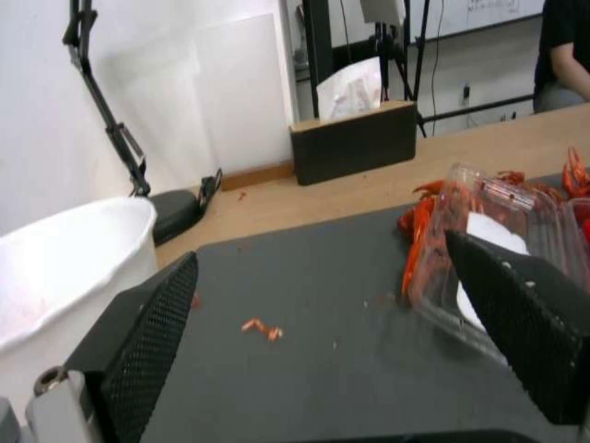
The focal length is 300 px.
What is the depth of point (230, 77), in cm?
56.4
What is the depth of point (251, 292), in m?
0.339
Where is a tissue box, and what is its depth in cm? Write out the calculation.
Position in the image: (373, 139)
Endpoints: (294, 155), (416, 126)
Span in pixels = sqrt((416 - 294)^2 + (155 - 126)^2) = 125 px
Real span: about 22.6 cm
Distance from the camera = focal length * real span / span in pixels = 300 * 22.6 / 125 = 54.2 cm
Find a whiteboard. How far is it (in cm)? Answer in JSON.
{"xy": [484, 17], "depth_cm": 218.9}
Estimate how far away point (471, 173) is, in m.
0.331
